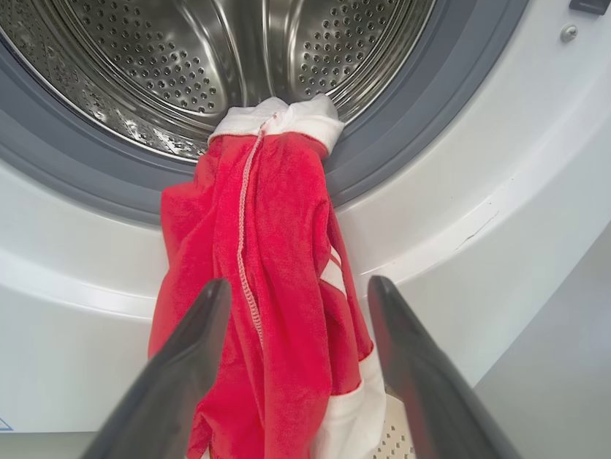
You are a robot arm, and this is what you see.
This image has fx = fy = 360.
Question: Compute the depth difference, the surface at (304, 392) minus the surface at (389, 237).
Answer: -6.7 cm

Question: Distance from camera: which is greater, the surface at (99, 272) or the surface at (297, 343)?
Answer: The surface at (99, 272)

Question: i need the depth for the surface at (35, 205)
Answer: 25.3 cm

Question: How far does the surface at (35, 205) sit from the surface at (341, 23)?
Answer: 43.4 cm

